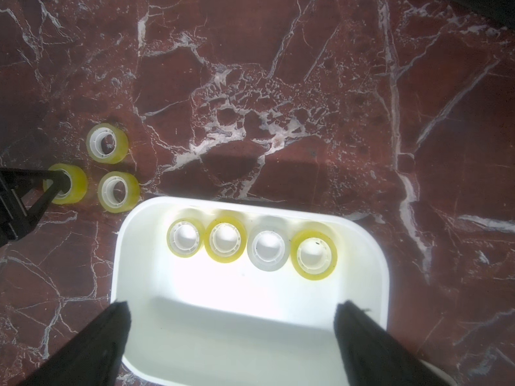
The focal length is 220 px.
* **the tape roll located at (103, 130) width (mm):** 50
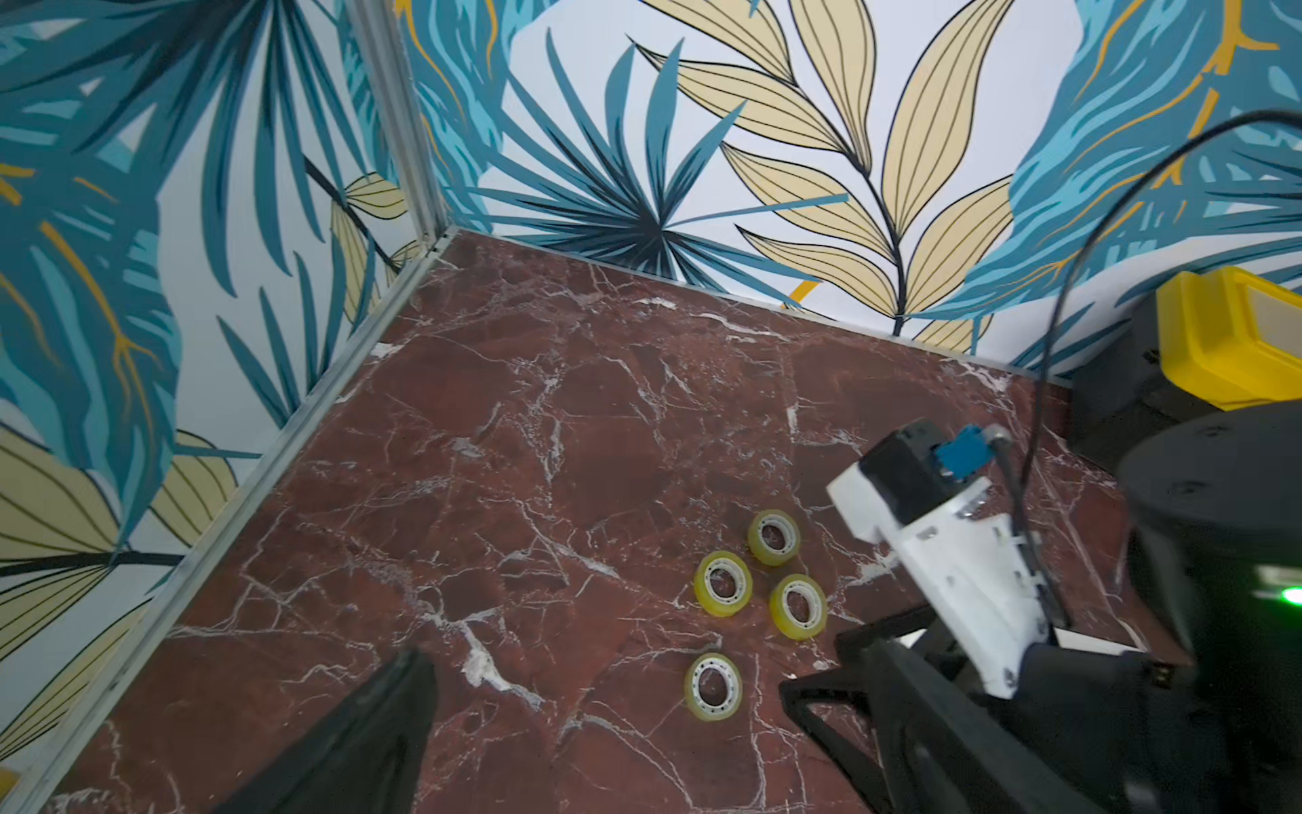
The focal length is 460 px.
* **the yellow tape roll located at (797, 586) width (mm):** 50
